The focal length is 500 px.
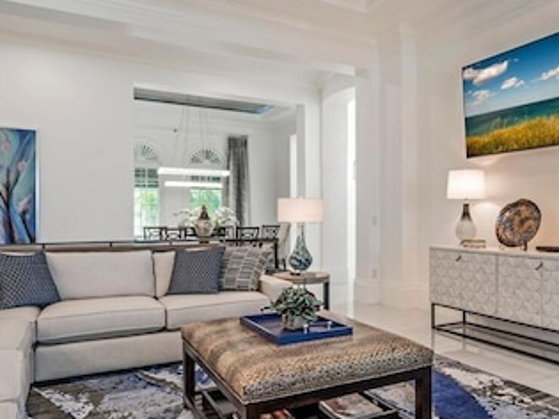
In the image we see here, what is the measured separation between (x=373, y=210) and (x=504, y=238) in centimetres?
221

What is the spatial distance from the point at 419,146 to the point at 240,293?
280 centimetres

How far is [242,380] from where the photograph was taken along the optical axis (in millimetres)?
2010

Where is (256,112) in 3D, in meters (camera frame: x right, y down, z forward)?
(-0.39, -2.02, 10.69)

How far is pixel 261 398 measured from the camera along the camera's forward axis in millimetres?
1969

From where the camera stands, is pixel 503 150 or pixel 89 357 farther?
pixel 503 150

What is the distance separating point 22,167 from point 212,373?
16.3ft

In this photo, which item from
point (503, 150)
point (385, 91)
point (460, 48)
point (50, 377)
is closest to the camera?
point (50, 377)

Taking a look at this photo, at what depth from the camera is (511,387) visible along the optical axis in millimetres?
2927

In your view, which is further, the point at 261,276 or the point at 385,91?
the point at 385,91

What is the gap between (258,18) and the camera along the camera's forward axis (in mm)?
5386

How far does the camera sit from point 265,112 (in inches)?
414

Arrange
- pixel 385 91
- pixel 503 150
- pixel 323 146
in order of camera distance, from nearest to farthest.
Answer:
pixel 503 150
pixel 385 91
pixel 323 146

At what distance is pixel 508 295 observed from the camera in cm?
368

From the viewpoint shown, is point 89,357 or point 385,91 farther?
point 385,91

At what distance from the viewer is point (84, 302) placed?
3898mm

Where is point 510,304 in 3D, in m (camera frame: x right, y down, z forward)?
(1.84, 0.75, 3.67)

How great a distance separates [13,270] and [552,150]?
13.9 feet

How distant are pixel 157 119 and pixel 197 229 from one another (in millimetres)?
4455

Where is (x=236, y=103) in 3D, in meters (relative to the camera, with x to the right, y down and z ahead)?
(-0.74, -2.08, 10.13)

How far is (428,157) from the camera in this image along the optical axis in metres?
5.45

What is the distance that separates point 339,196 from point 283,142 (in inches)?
127

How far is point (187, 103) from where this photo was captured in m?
10.2
